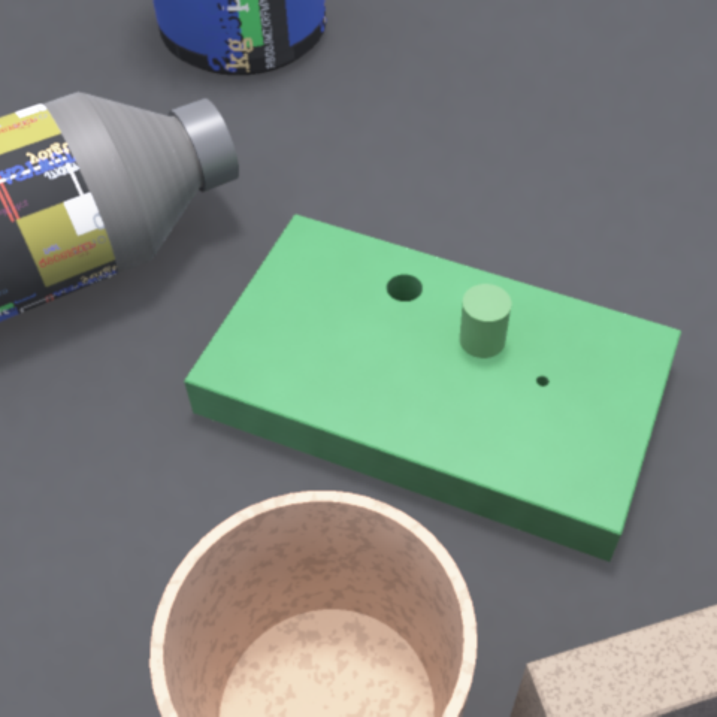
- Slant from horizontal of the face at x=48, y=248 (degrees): 74
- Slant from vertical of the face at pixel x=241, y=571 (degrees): 3
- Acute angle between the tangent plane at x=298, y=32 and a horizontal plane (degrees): 90
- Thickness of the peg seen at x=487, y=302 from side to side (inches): 0.6
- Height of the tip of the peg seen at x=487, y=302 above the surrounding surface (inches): 0.7
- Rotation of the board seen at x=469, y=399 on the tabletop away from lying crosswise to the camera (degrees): 24
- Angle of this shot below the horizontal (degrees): 53
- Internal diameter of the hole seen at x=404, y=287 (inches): 0.5
